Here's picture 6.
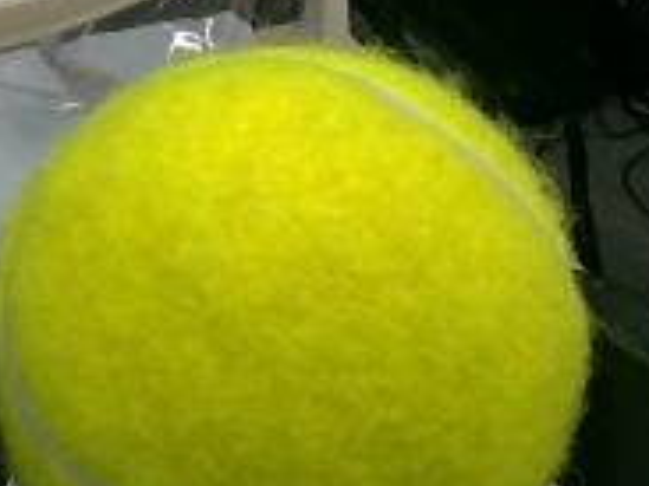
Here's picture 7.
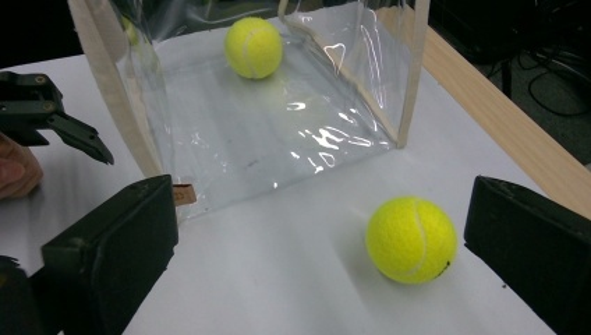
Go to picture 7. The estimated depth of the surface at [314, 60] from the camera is 39.7 centimeters.
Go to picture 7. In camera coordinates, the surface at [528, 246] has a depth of 7.1 centimeters.
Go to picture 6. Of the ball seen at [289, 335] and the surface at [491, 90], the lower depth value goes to the ball seen at [289, 335].
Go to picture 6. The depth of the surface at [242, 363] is 6.3 centimeters.
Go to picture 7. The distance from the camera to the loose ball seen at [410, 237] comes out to 20.8 centimeters.
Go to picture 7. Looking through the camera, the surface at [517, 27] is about 133.7 centimeters away.
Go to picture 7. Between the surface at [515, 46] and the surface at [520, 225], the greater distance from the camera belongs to the surface at [515, 46].
